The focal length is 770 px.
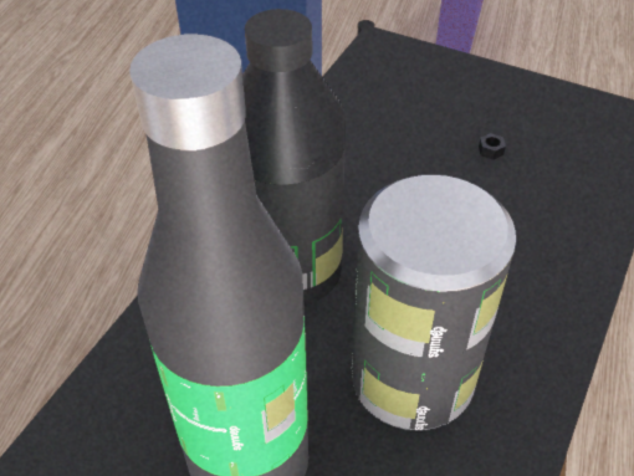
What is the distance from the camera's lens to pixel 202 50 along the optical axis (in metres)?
0.22

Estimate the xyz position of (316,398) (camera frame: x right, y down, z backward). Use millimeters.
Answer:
(0, 85, -405)

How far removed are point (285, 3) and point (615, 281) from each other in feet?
4.34

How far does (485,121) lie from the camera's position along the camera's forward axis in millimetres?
559

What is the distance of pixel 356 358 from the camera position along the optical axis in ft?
1.25

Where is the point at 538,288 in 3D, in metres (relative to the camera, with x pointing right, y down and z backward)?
(0.131, 0.030, -0.454)

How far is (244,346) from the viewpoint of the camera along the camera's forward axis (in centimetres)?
26.2

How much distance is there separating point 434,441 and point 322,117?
0.17 metres

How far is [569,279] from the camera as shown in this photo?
0.46 m

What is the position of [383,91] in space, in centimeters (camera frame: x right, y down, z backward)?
(5.0, -11.0, -58.3)

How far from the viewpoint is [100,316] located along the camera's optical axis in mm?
2095

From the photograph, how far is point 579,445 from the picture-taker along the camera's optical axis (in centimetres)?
182.2

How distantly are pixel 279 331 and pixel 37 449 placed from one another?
0.19 metres

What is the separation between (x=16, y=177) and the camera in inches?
97.31

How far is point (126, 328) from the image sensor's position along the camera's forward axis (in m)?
0.44
